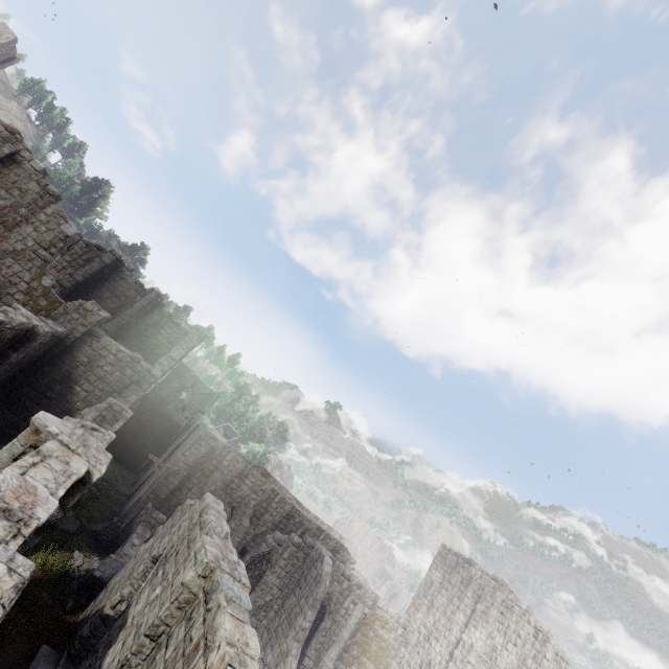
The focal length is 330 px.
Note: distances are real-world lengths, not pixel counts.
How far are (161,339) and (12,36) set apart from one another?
3951cm

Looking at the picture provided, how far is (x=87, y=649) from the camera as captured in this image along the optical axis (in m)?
10.6

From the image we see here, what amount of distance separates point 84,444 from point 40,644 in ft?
31.5

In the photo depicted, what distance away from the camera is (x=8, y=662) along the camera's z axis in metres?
9.63

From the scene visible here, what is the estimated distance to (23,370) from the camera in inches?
697

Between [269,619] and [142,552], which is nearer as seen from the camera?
[142,552]

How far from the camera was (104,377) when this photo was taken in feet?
64.1

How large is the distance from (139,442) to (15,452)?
3230 centimetres

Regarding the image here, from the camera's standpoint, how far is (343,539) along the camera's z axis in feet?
116

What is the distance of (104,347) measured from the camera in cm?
1964

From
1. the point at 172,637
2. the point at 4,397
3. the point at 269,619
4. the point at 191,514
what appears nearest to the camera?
the point at 172,637

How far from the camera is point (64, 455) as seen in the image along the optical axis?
575 centimetres

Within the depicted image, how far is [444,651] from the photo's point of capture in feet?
71.0

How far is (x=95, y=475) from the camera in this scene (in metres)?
6.38

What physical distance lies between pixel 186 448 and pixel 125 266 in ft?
54.4

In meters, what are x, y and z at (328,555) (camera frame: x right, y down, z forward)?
(-0.38, 14.80, 22.39)

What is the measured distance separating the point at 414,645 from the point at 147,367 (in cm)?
2620

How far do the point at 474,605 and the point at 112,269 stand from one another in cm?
3700

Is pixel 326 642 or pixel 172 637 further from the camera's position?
pixel 326 642

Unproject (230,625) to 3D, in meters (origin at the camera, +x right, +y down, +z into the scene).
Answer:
(-1.73, 4.84, 5.56)

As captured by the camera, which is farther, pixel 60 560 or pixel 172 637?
pixel 60 560

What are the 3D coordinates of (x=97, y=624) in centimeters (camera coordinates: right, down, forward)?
(-769, 942, 1087)

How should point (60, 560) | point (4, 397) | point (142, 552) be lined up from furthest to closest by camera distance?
point (4, 397), point (60, 560), point (142, 552)
